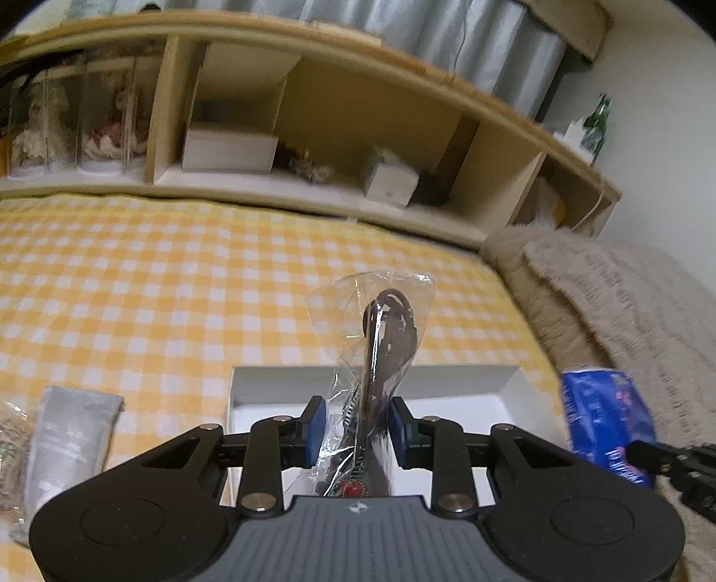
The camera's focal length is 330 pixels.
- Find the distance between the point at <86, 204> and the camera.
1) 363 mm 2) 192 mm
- 1) 363 mm
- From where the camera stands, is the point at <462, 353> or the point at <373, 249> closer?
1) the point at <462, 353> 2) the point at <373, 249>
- 1) the point at <462, 353>
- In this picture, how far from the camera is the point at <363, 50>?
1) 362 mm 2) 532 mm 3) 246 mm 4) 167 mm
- 1) 362 mm
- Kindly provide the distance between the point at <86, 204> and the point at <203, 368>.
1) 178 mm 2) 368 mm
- 2) 368 mm
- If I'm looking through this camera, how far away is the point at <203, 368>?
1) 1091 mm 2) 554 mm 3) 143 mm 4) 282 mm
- 4) 282 mm
